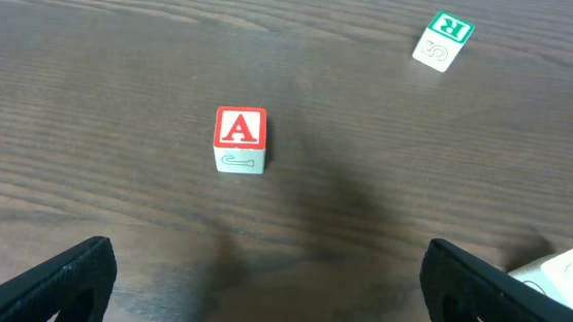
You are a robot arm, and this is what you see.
Carrying the cube at x=558, y=275 to the block at x=239, y=140 means a horizontal move to the left in the frame.
The answer for where the cube at x=558, y=275 is vertically in the image relative to the block at x=239, y=140 is down.
